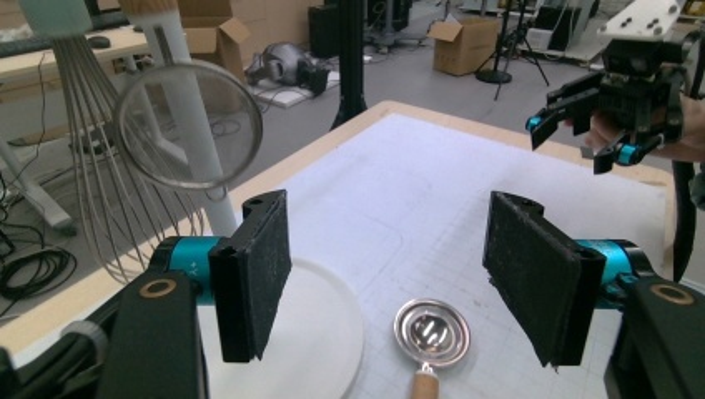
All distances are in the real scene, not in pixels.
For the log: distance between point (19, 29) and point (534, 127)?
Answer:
About 74.4 in
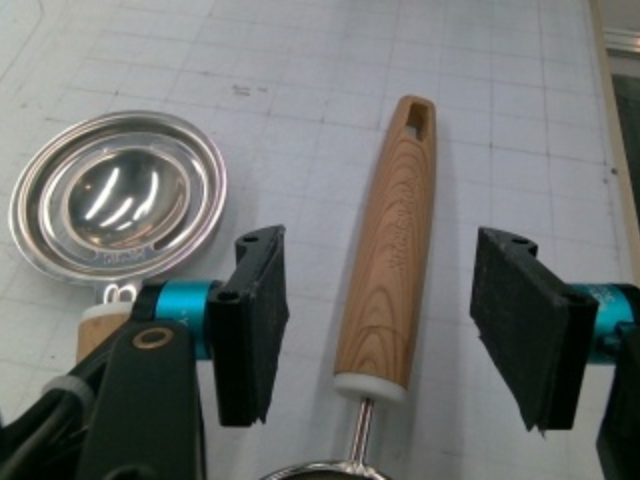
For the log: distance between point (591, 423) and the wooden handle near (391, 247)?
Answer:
About 3.2 in
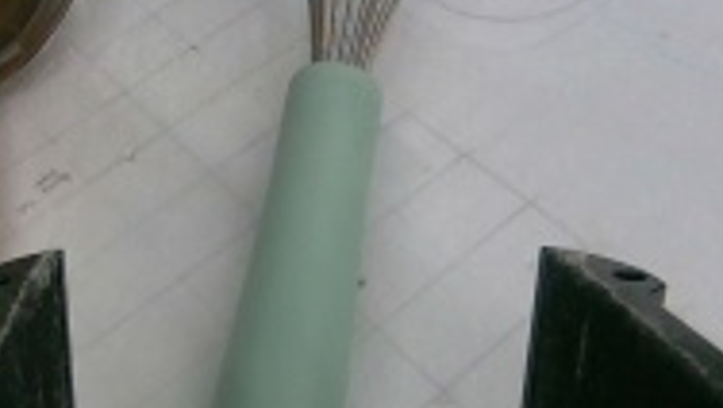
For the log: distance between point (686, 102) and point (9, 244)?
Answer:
About 6.5 in
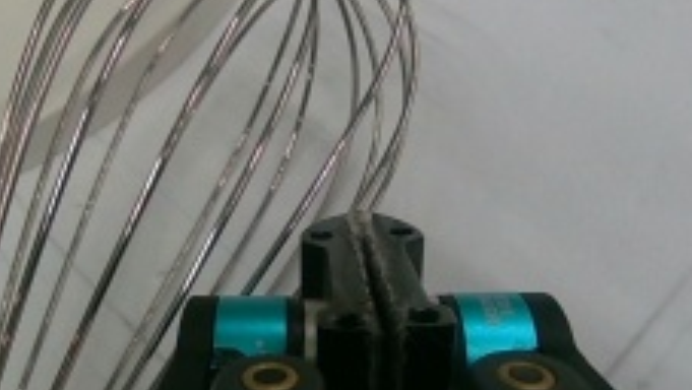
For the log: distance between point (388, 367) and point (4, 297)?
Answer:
About 3.8 in
